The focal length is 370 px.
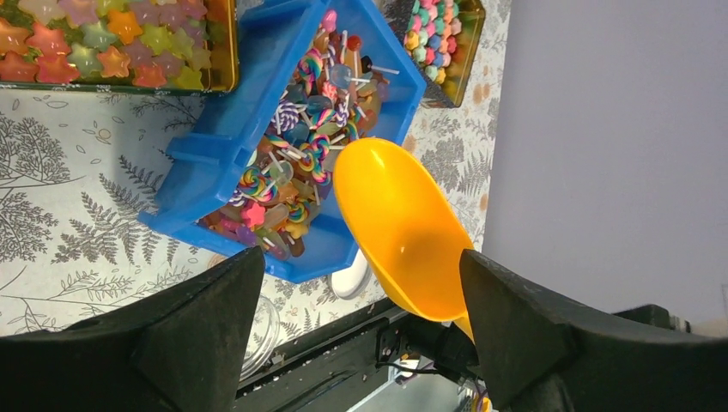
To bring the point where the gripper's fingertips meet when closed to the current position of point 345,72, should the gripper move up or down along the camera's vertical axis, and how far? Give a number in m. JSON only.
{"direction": "up", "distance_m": 0.142}

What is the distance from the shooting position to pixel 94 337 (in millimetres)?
58

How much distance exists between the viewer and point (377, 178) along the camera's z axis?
0.20 m

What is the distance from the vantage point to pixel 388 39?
328mm

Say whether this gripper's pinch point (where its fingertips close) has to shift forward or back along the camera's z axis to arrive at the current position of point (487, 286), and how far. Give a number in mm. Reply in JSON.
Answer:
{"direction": "back", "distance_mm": 32}

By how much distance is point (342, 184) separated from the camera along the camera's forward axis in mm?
185

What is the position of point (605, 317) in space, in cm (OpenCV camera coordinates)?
(5.1, 2.3, 7.8)

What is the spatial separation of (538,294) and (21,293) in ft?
1.07

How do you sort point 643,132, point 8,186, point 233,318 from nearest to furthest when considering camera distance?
1. point 233,318
2. point 8,186
3. point 643,132

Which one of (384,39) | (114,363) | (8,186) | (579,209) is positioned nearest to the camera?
(114,363)

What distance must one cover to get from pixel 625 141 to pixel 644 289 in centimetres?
28.4

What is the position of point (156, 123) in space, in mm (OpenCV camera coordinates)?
(-171, -71, 300)

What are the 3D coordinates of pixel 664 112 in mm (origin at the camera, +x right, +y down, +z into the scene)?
(528, -173, 644)

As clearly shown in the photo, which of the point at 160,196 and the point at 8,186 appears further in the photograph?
the point at 160,196

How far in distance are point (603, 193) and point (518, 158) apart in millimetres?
180

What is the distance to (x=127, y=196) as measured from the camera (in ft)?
0.96

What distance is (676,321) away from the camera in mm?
220

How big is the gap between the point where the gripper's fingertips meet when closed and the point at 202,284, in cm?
6.5

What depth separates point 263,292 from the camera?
1.346ft

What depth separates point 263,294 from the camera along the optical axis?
410 millimetres

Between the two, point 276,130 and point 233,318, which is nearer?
point 233,318

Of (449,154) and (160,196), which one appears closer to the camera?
(160,196)

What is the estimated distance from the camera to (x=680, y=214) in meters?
0.65

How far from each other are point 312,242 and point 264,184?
0.08m

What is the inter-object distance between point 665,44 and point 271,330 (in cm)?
78.8

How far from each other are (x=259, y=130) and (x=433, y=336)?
0.49 m

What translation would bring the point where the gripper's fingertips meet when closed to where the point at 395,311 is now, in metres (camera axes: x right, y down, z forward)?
(0.053, 0.156, 0.488)
